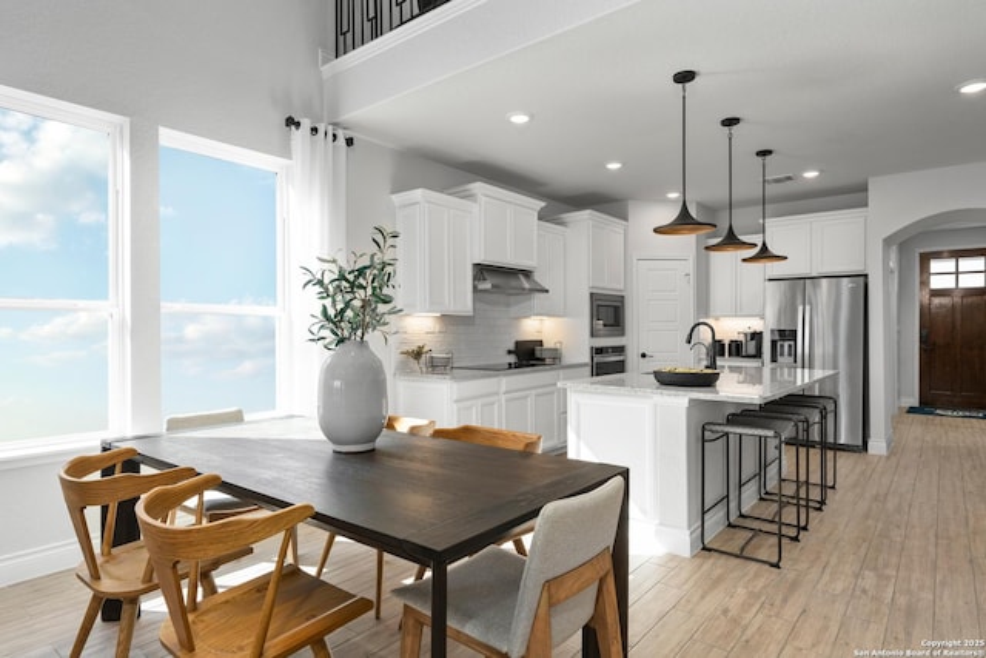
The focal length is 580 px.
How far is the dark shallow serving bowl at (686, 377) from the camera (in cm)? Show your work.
Edge pixels: (652, 376), (719, 377)
Actual span ≈ 39.4 cm
Apparent span = √((719 − 652)² + (377 − 376)²) = 67 px
Depth = focal length × actual span ÷ apparent span = 580 × 39.4 ÷ 67 = 341.1 cm
